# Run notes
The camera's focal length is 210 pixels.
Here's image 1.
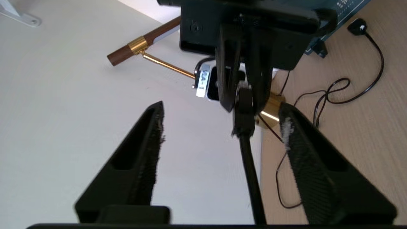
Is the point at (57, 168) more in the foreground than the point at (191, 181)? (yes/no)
Yes
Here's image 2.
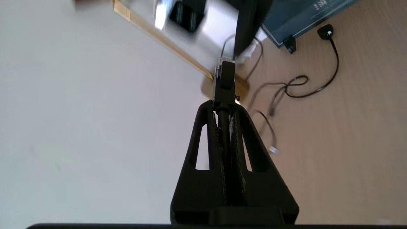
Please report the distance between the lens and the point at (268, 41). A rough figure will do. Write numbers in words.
Seventy centimetres
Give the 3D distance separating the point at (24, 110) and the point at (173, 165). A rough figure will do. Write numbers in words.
Thirty-two centimetres
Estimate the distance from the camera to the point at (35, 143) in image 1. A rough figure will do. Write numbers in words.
Forty-two centimetres
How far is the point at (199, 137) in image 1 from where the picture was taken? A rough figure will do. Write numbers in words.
Fifty-seven centimetres
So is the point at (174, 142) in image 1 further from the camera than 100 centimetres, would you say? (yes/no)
No
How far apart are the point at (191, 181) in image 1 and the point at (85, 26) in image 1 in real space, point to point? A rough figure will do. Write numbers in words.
Fifty-six centimetres
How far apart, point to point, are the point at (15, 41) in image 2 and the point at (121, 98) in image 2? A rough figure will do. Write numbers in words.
Twenty-three centimetres
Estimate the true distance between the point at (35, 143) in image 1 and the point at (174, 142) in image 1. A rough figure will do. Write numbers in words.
Twenty-nine centimetres
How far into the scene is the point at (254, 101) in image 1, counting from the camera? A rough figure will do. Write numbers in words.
Fifteen centimetres
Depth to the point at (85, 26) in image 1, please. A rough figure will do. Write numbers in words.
Sixty-two centimetres
